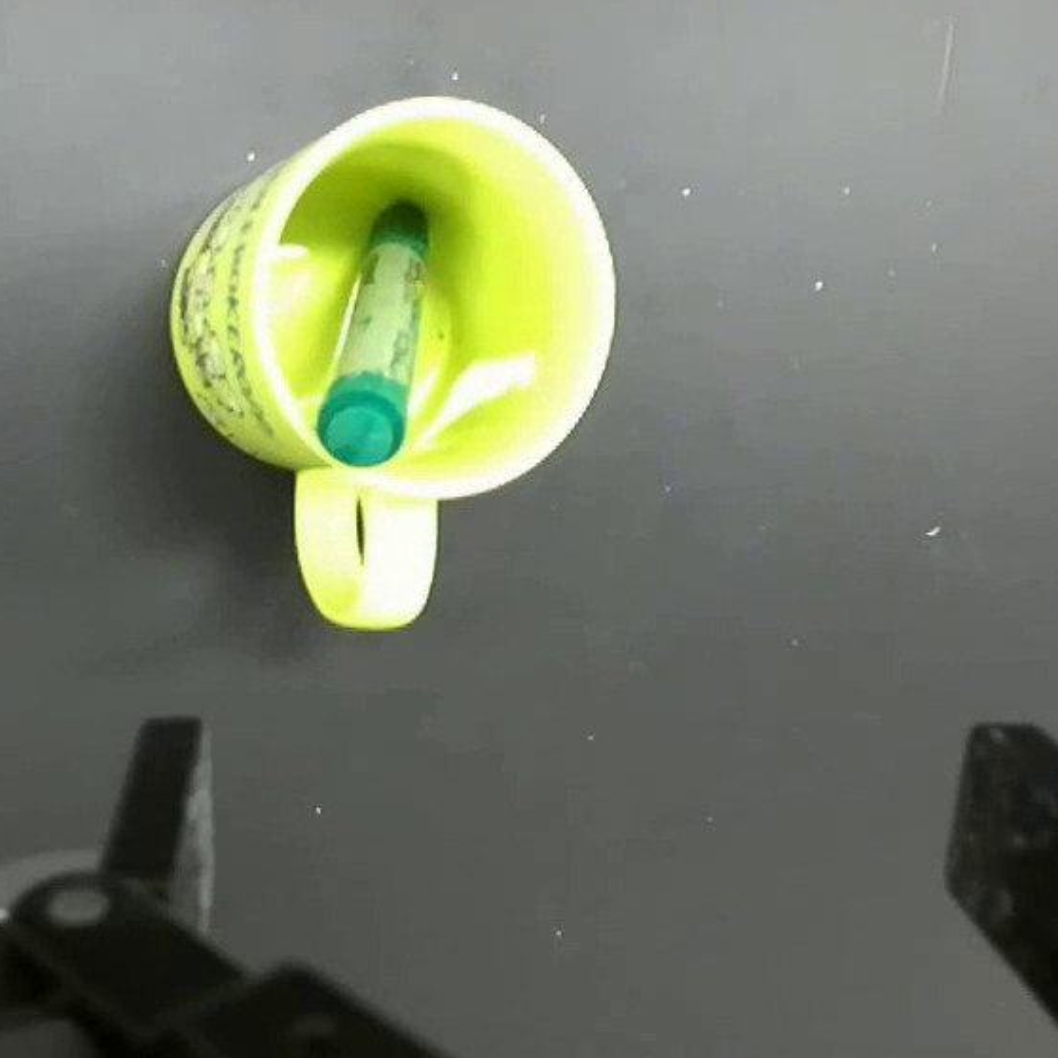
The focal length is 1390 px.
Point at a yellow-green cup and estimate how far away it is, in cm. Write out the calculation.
Location: (437, 152)
Endpoints: (302, 150), (504, 484)
Span in the image = √((504 - 302)² + (484 - 150)²) = 390 px
Actual span ≈ 8.5 cm
Depth = focal length · actual span / span in the image = 1390 · 8.5 / 390 = 30.3 cm
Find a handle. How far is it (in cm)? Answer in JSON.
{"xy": [368, 531], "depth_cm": 32.7}
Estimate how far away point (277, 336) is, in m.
0.389
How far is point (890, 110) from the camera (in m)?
0.446
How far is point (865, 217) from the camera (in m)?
0.449
